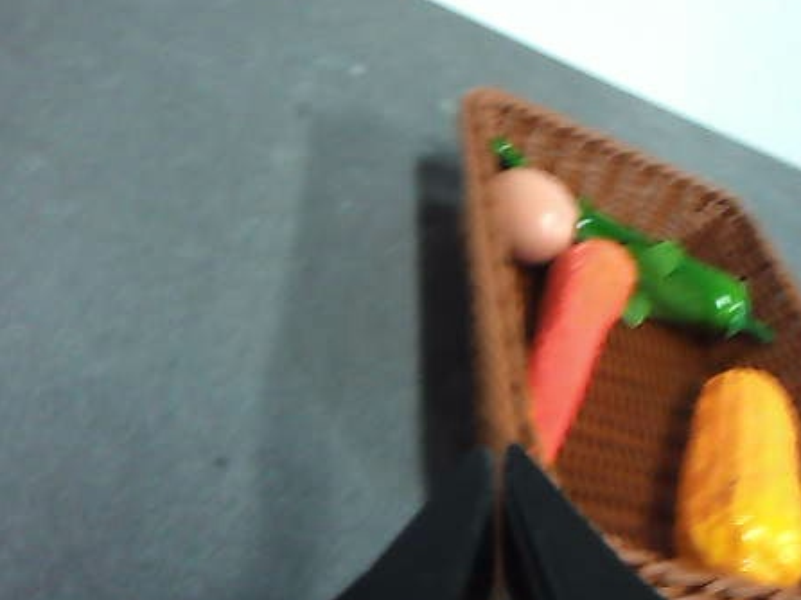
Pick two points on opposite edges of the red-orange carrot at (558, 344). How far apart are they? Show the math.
Physical span ≈ 2.8 cm
Edges: (536, 335), (597, 361)
Span in the image = √((597 - 536)² + (361 - 335)²) = 66 px
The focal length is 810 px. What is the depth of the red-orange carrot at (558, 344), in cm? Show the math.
Distance = focal length · physical span / span in the image = 810 · 2.8 / 66 = 34.4 cm
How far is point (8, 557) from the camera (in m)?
0.212
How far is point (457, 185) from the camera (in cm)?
48.0
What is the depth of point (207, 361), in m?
0.292
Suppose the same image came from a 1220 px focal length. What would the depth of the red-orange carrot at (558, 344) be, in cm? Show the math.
Distance = focal length · physical span / span in the image = 1220 · 2.8 / 66 = 51.8 cm
